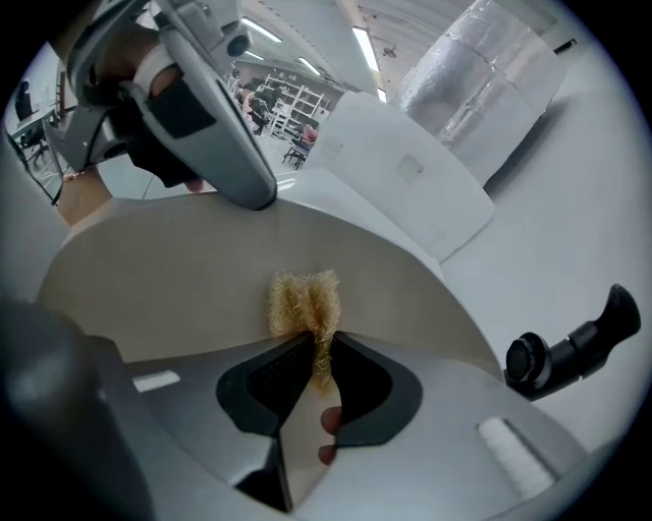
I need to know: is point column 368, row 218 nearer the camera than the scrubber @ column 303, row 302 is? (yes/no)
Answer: no
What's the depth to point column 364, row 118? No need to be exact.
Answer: approximately 12 in
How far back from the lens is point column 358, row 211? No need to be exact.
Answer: approximately 12 in
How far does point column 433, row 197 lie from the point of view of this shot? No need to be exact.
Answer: approximately 13 in
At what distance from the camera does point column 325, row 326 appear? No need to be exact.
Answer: approximately 4 in
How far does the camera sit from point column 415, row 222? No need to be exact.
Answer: approximately 14 in
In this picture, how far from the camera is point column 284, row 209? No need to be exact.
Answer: approximately 4 in
